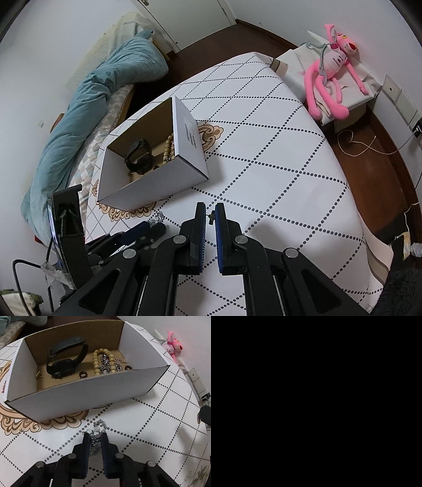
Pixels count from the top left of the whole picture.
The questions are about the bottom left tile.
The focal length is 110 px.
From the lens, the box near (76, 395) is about 9.8 centimeters away.
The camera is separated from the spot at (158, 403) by 16.6 centimeters.
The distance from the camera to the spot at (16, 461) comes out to 9.3 centimeters.
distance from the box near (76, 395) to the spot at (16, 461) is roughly 13.7 centimeters
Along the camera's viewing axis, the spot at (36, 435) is 11.6 centimeters out.
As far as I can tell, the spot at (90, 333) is 15.3 centimeters from the camera.
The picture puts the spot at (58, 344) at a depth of 12.4 centimeters.
